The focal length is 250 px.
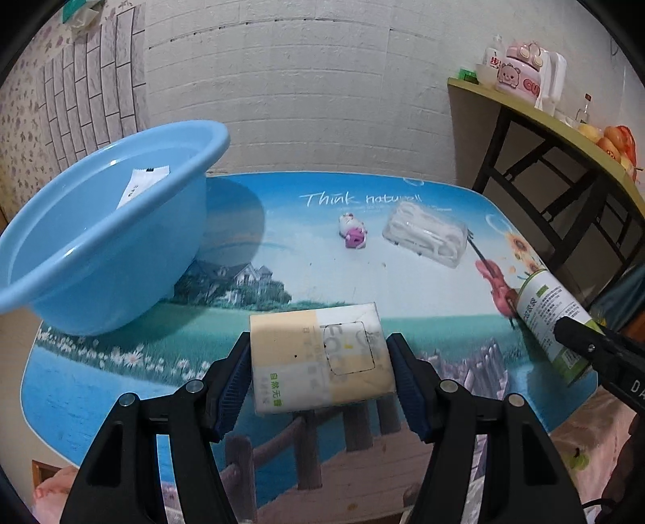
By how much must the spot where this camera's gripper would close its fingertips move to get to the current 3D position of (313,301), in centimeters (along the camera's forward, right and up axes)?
(4.3, -0.6, 1.5)

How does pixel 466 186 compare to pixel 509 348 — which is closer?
pixel 509 348

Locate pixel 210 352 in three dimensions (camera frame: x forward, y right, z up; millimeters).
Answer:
(140, -70, -50)

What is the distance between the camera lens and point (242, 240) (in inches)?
8.45

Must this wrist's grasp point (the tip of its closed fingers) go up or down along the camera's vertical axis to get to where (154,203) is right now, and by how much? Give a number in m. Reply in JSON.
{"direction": "up", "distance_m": 0.065}

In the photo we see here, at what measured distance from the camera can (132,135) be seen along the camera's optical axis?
19.8cm

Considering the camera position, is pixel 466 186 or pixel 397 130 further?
pixel 466 186

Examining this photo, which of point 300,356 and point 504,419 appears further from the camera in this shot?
point 300,356

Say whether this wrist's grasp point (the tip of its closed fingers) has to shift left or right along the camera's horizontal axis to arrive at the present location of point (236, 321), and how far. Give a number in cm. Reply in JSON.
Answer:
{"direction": "left", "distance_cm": 5.7}

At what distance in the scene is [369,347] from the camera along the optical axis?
10.6 cm

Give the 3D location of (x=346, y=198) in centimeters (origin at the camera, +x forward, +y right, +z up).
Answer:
(27.7, 2.8, 8.6)

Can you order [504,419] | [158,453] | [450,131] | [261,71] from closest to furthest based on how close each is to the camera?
[504,419]
[158,453]
[261,71]
[450,131]

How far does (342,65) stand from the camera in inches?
19.32

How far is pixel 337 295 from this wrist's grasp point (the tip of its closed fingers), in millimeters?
53

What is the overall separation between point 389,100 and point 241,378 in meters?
0.757

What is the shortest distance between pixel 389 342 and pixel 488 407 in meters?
0.055

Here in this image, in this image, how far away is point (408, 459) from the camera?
101 mm

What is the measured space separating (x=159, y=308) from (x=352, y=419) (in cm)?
15.3

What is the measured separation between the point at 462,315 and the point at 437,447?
14.6 cm

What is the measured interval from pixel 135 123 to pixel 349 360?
91.4 cm

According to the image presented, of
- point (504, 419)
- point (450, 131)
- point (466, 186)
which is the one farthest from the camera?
point (466, 186)

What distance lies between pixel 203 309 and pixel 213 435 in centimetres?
11.6

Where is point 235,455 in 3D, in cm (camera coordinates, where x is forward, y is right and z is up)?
(9.8, -4.5, -9.6)

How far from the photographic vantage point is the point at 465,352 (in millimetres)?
149

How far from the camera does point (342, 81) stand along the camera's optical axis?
528mm

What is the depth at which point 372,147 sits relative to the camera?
2.259 ft

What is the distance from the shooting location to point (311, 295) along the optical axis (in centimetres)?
17.8
